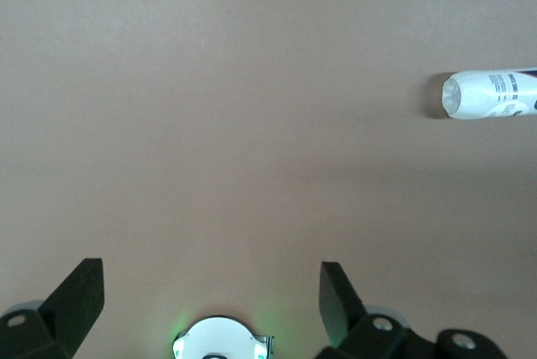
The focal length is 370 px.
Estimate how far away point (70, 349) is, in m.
0.130
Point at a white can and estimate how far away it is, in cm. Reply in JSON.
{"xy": [506, 91], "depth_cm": 53.7}
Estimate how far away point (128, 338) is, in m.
0.752
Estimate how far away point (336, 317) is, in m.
0.125
